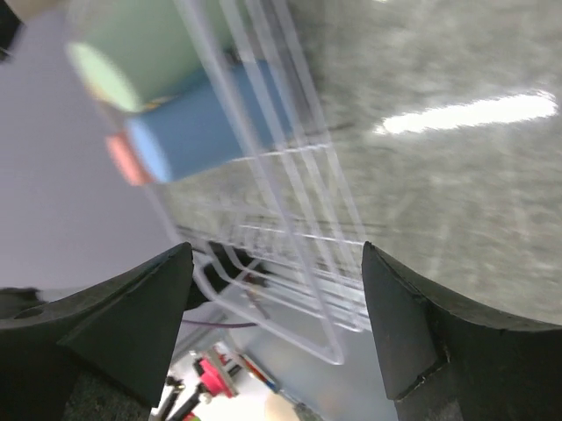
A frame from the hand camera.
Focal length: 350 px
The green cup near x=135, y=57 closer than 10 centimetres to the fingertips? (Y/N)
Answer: N
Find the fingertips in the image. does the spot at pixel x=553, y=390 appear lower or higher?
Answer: lower
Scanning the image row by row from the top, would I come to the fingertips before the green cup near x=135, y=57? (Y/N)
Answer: N
